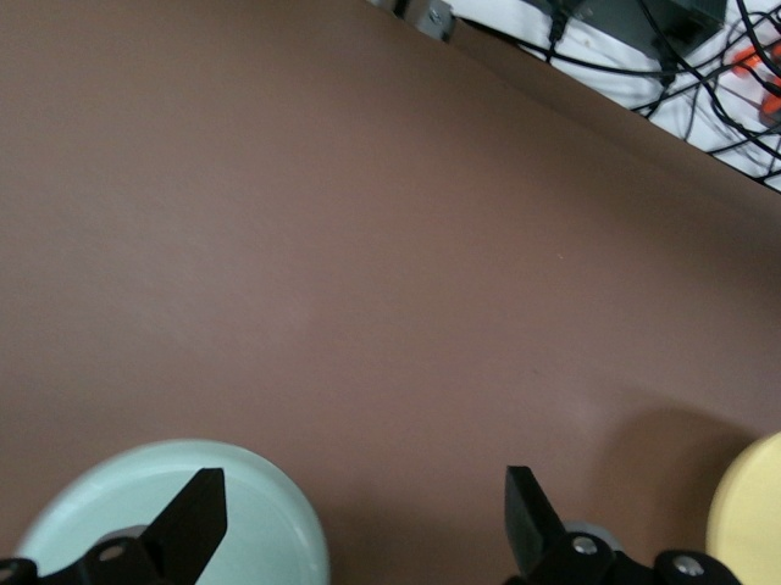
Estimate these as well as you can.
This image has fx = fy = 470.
from the fingertips, is the green plate near column 262, row 530 under 9 cm away
no
